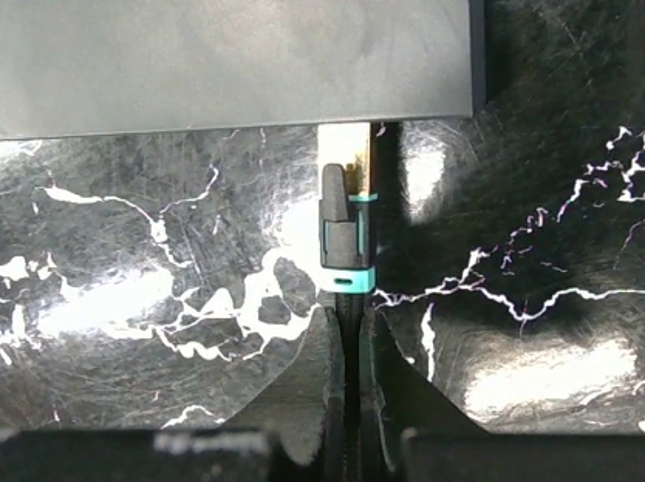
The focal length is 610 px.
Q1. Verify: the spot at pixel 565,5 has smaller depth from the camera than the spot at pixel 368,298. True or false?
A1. true

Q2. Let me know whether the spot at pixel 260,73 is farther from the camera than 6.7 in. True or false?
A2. false

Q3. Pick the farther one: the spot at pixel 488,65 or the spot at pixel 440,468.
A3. the spot at pixel 488,65

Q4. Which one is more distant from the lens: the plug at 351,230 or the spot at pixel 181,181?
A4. Probably the spot at pixel 181,181.

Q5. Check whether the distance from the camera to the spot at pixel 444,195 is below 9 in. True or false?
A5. true

